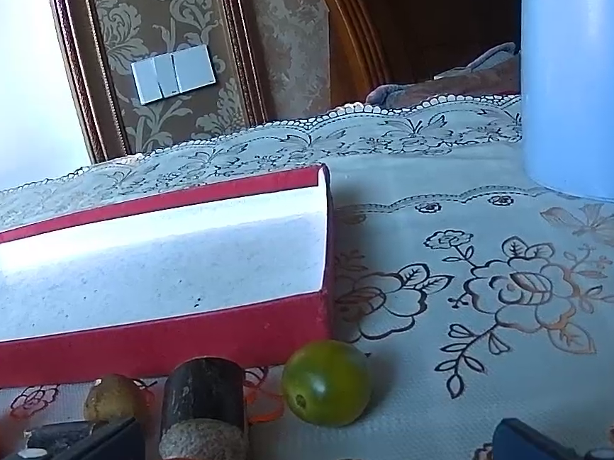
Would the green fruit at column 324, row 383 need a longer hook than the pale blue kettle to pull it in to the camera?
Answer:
No.
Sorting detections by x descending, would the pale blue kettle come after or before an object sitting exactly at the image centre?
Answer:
Before.
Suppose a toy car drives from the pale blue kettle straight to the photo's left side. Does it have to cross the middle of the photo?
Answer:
Yes.
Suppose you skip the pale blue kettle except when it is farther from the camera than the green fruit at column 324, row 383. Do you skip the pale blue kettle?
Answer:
No.
